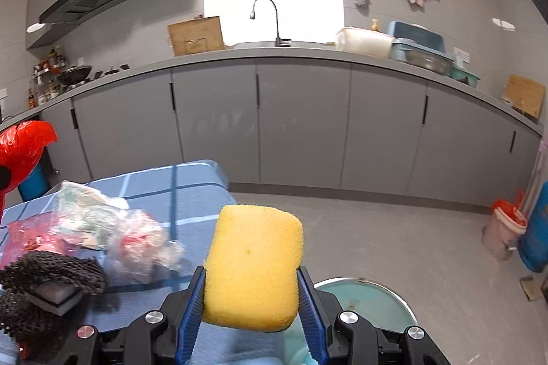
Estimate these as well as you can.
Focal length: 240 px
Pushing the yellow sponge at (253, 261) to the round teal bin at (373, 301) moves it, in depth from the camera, farther
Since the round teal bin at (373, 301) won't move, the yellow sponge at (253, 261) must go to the right in the image to meet it.
